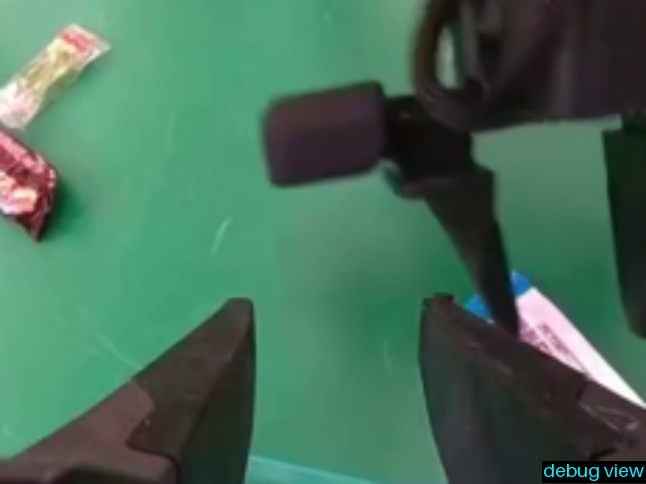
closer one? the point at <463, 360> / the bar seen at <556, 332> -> the point at <463, 360>
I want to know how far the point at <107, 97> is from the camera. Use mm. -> about 361 millimetres
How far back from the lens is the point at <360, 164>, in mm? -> about 194 millimetres
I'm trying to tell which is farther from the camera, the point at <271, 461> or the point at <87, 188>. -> the point at <87, 188>
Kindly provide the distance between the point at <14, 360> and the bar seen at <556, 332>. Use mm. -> about 250 millimetres
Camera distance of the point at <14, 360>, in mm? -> about 306 millimetres
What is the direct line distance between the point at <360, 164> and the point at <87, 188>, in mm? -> about 201 millimetres
